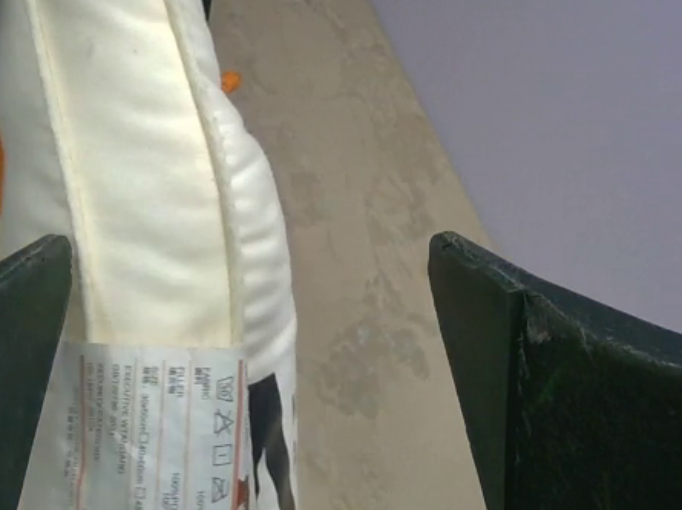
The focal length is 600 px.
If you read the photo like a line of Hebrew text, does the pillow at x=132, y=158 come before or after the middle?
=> after
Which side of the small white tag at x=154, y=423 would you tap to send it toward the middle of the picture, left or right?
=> left
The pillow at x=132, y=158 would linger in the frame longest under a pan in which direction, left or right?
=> left
